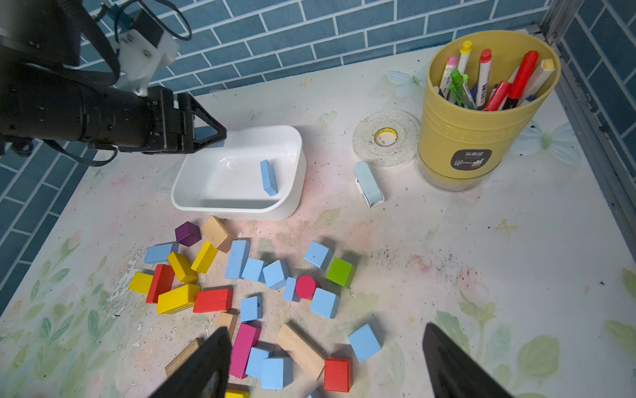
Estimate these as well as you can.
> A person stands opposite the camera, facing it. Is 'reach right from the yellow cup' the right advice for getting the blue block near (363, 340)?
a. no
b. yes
b. yes
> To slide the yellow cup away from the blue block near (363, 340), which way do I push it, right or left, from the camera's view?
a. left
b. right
b. right
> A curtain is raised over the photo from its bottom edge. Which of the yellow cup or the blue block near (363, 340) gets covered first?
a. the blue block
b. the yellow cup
a. the blue block
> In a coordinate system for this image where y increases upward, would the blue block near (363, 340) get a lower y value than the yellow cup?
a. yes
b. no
a. yes
